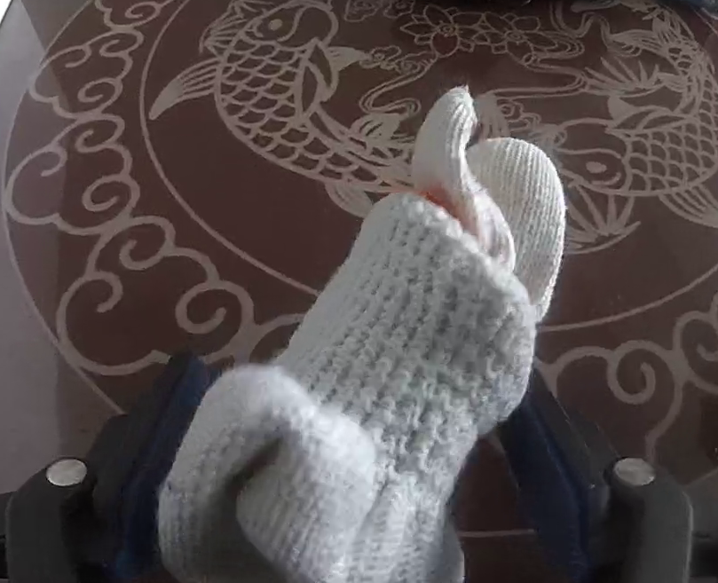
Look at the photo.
Which is the closer of the two, the surface at (x=115, y=285) or the surface at (x=362, y=313)?
[A] the surface at (x=115, y=285)
[B] the surface at (x=362, y=313)
[B] the surface at (x=362, y=313)
depth from camera for the surface at (x=261, y=307)
[A] 272 millimetres
[B] 138 millimetres
[C] 70 millimetres
[D] 536 millimetres
[B] 138 millimetres
How far back from the lens is the surface at (x=152, y=268)?
[A] 80 millimetres
[B] 143 millimetres
[B] 143 millimetres
What depth does the camera see the surface at (x=34, y=355) at?
[A] 53 millimetres
[B] 205 millimetres
[C] 84 millimetres
[D] 131 millimetres
[D] 131 millimetres
Depth to the surface at (x=634, y=334), please.
[A] 134 millimetres
[B] 215 millimetres
[C] 346 millimetres
[D] 83 millimetres
[A] 134 millimetres
How far does the surface at (x=657, y=456) lie from the point of view of this shot?
[A] 80 millimetres
[B] 118 millimetres
[B] 118 millimetres
